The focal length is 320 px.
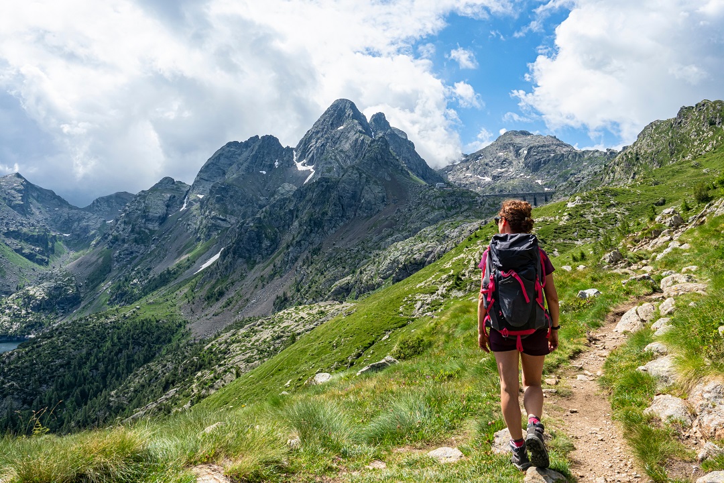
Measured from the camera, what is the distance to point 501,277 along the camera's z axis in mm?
5895

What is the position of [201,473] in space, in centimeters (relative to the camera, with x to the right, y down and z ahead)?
(-261, 378, 528)

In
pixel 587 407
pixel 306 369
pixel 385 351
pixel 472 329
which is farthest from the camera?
pixel 306 369

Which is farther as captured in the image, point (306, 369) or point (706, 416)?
point (306, 369)

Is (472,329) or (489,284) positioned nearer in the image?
(489,284)

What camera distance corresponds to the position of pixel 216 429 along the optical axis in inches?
254

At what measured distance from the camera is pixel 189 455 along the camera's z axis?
5676 millimetres

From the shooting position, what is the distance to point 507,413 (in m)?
5.76

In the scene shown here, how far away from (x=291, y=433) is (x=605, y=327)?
41.3 ft

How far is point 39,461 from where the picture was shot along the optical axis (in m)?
4.57

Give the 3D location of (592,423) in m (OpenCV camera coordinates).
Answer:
(5.17, 4.08, 7.28)

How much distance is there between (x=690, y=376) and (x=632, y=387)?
1.45 m

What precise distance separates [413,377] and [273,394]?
17.5 feet

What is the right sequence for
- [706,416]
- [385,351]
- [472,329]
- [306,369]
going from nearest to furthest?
[706,416] → [472,329] → [385,351] → [306,369]

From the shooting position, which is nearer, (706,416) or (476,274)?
(706,416)

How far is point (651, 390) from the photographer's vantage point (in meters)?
7.28

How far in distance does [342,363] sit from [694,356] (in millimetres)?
53071

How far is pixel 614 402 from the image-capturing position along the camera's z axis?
755 centimetres

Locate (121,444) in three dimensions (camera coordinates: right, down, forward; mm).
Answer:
(-3852, 3250, 5207)

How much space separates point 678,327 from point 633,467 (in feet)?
14.8

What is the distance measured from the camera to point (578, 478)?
5.48 m

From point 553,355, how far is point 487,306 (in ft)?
23.1

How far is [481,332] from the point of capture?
20.5 feet
